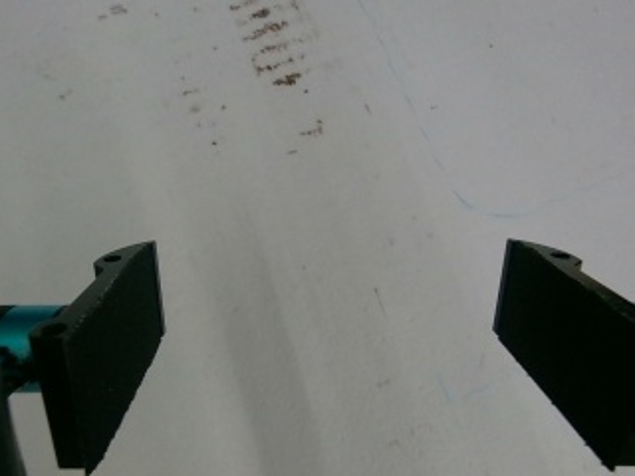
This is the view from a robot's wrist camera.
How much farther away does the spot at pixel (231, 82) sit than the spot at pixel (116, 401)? 16.0 cm.
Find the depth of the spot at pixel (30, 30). 22.0 cm.
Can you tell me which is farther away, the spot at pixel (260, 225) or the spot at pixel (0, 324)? The spot at pixel (260, 225).
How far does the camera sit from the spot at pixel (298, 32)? 25.0 cm.
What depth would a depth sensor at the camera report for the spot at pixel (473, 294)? 23.3 cm.
